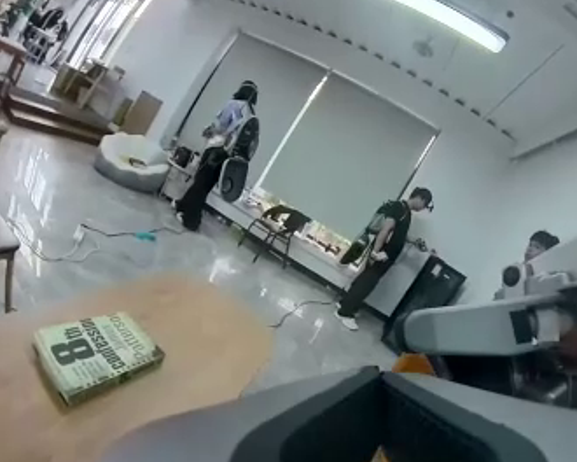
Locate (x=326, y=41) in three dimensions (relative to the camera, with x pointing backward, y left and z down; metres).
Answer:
(-3.340, -0.370, -2.698)

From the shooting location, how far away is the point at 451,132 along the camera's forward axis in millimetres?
2876

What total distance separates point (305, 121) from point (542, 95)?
2922 mm

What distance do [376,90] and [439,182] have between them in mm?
1509

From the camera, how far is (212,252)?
274.5 centimetres

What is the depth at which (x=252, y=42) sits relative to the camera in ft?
12.480

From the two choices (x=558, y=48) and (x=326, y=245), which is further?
(x=326, y=245)

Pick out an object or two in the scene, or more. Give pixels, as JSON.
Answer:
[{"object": "table", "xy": [28, 401]}]

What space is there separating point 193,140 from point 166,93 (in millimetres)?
926

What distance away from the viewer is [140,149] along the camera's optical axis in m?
3.340

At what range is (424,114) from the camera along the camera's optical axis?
2985mm

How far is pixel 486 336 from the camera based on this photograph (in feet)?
0.352

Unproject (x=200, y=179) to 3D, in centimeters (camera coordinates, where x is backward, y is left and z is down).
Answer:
(-276.4, 90.3, -51.5)

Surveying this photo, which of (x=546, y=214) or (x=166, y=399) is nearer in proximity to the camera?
(x=166, y=399)

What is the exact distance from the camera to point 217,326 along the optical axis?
35.74 inches

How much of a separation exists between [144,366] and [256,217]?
10.037 feet

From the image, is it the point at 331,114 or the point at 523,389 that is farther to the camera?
the point at 331,114

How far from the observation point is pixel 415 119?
3124 millimetres
